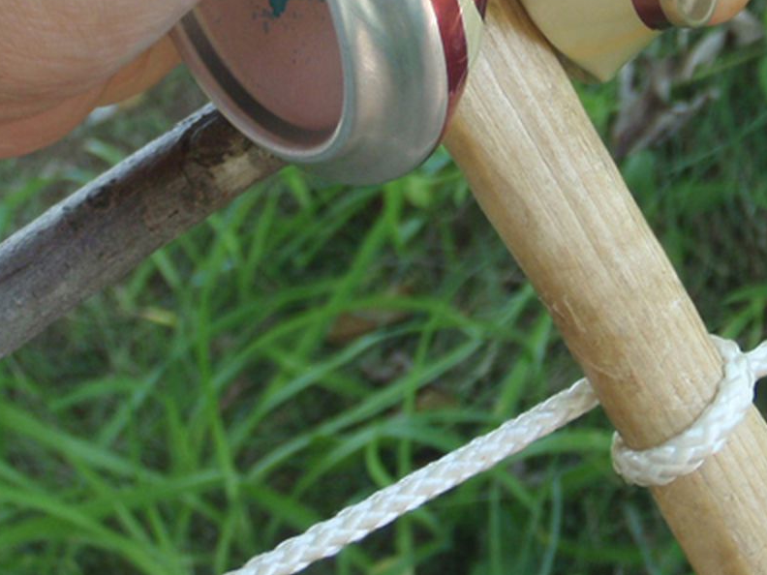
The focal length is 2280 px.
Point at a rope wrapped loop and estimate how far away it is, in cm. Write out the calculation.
Position in the image: (697, 432)
Edge pixels: (629, 483), (751, 371)
Size in pixels = √((751 - 629)² + (483 - 371)²) = 166 px
Actual size ≈ 2.9 cm
Distance from the camera = focal length × actual size / size in pixels = 2280 × 2.9 / 166 = 39.8 cm
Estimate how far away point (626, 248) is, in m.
0.40
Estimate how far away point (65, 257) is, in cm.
42.4
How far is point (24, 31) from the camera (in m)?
0.38
